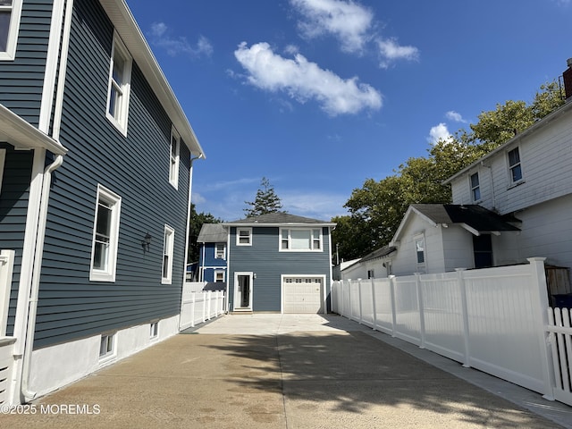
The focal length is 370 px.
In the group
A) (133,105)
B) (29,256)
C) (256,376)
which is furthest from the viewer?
(133,105)

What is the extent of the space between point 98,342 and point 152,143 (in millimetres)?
4792

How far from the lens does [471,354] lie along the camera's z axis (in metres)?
6.27

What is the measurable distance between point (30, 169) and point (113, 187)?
7.32 feet

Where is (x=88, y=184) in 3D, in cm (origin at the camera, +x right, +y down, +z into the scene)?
(-317, -48, 594)

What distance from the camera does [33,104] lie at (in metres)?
4.89

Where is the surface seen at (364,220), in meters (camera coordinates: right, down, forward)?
(7.39, 0.55, 35.06)

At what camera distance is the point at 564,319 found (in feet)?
14.1

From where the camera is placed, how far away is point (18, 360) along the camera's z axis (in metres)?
4.30

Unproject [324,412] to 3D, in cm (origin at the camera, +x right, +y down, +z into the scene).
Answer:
(43, 219, 411)

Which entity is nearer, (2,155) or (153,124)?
(2,155)

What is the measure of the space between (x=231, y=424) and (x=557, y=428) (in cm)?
317

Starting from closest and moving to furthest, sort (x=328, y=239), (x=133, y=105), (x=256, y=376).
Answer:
1. (x=256, y=376)
2. (x=133, y=105)
3. (x=328, y=239)

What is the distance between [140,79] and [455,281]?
7.70m

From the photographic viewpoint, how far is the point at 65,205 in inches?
209

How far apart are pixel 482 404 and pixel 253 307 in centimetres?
1700

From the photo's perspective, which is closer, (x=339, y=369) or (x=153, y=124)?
(x=339, y=369)

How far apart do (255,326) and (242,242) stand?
8.45 meters

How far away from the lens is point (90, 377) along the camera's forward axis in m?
5.61

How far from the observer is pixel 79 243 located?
18.6ft

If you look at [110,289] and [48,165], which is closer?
[48,165]

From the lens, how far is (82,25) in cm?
574

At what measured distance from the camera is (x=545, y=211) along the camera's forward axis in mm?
11211
